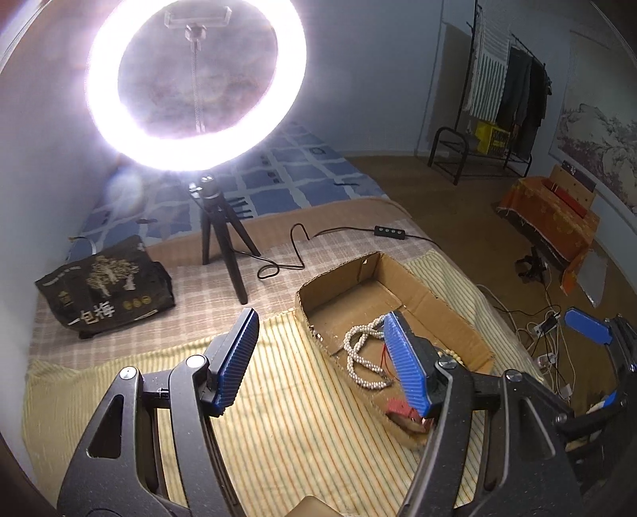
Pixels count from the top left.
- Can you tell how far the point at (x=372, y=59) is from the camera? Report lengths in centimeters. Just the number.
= 130.3
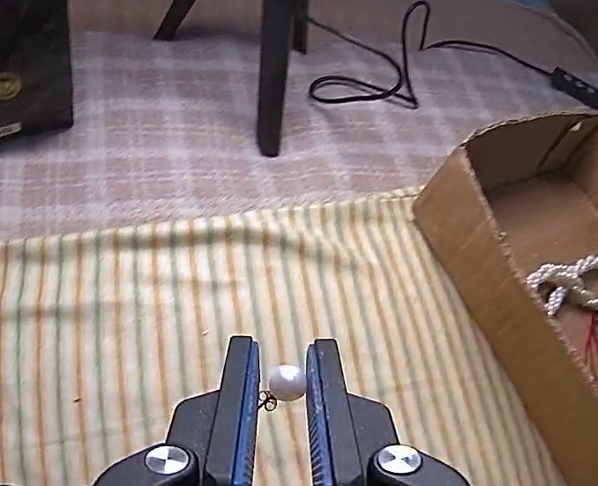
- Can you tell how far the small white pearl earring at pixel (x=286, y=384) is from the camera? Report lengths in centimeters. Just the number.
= 12.3
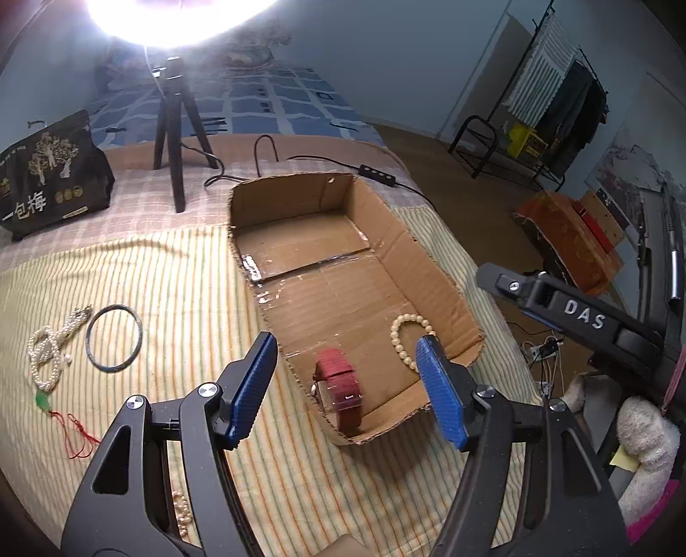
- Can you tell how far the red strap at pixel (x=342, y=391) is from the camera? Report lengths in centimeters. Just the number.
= 16.5
